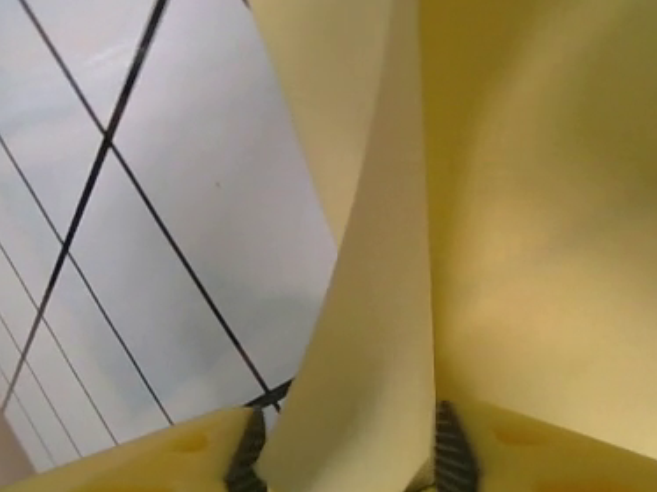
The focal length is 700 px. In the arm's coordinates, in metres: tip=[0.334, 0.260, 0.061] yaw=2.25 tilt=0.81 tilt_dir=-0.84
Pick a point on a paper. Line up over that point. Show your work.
Paper: pixel (624, 282)
Going straight down, the gripper lands at: (545, 285)
Gap right in the image ~ 0.013 m
Gap up in the image ~ 0.008 m
Image right, in the arm's axes = (cos(yaw), sin(yaw)) = (cos(2.25), sin(2.25)) = (-0.628, 0.778)
Image up, in the arm's axes = (-sin(yaw), cos(yaw)) = (-0.778, -0.628)
Move = gap right * image right + gap up * image up = 0.013 * (-0.628, 0.778) + 0.008 * (-0.778, -0.628) = (-0.014, 0.005) m
Target = tip + move = (0.334, 0.260) + (-0.014, 0.005) = (0.320, 0.265) m
Length of the move = sqrt((-0.014)**2 + 0.005**2) = 0.015 m
Lined up already (within 0.02 m)? 0.015 < 0.02, so yes
